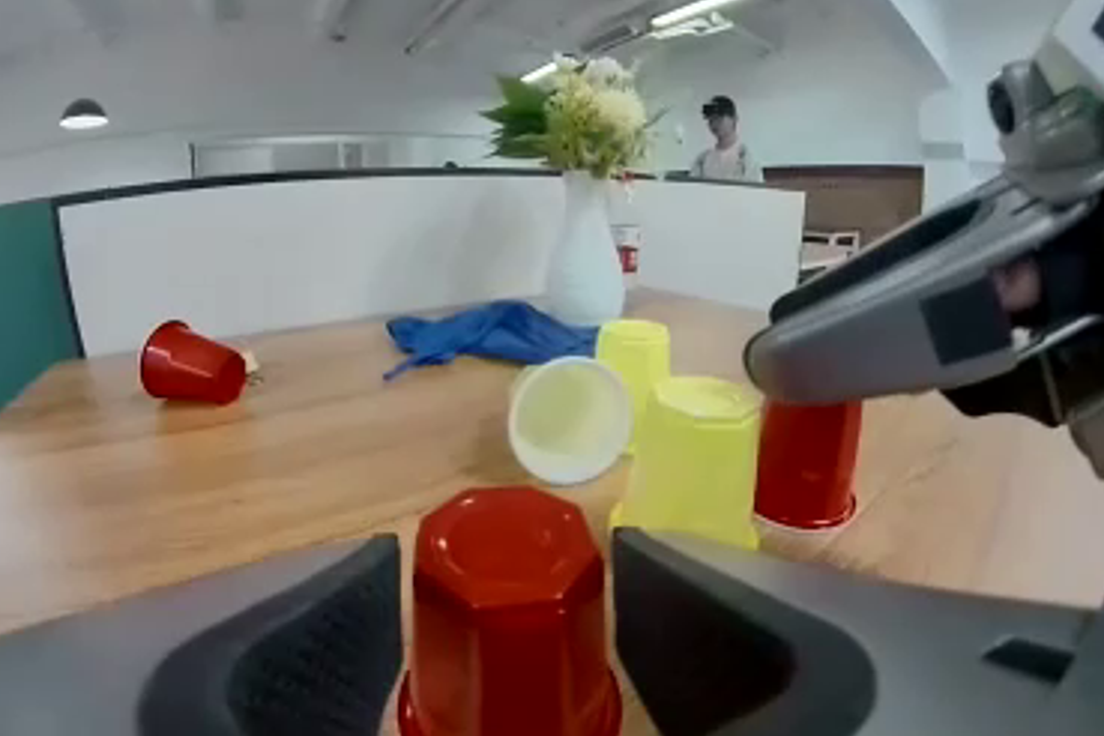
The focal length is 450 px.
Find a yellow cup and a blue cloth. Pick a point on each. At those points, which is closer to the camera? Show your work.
Yellow cup: pixel (692, 480), depth ≈ 17.2 cm
Blue cloth: pixel (507, 330), depth ≈ 51.2 cm
Depths: 17.2 < 51.2
Closer: yellow cup
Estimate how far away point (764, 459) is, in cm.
21.3
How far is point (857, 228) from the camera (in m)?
3.768
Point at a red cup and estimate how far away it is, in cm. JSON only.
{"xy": [507, 704], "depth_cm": 8.7}
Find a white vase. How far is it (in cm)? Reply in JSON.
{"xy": [584, 273], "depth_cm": 53.2}
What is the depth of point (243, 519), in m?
0.217
